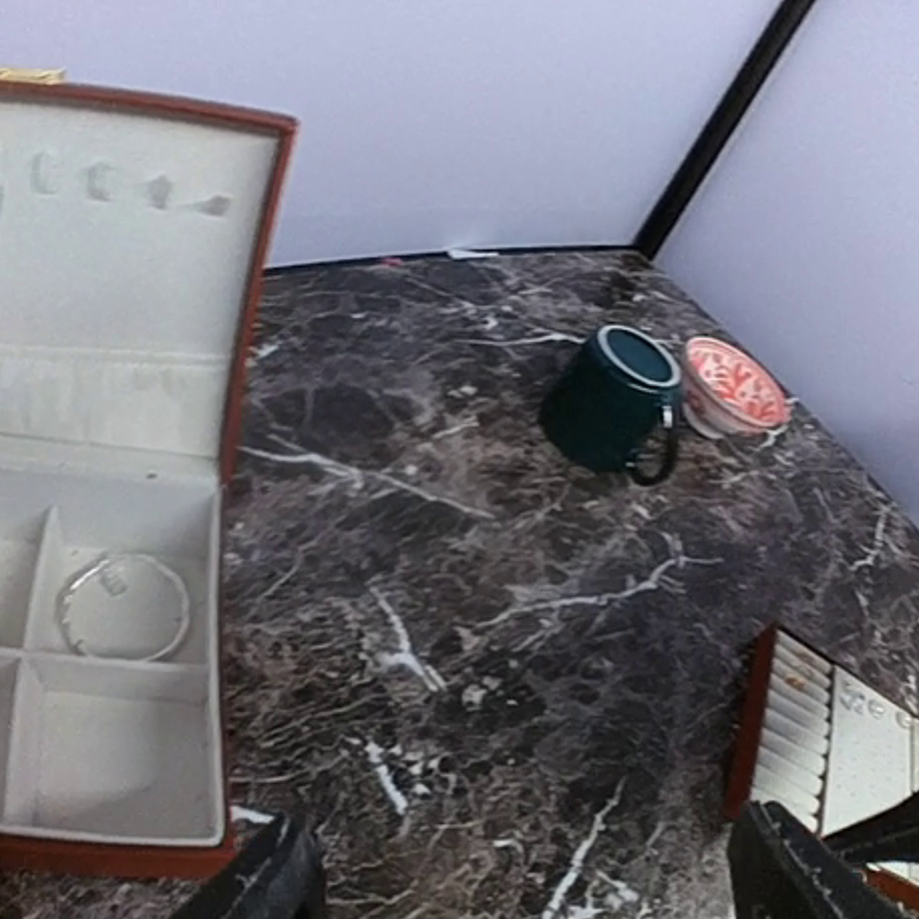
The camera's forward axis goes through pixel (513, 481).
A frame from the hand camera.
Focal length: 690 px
Relative to the gripper's fingertips, what are the x, y and z of the dark green mug? Camera axes x forward, y left, z up; units centimeters.
(39.8, -7.3, 11.8)
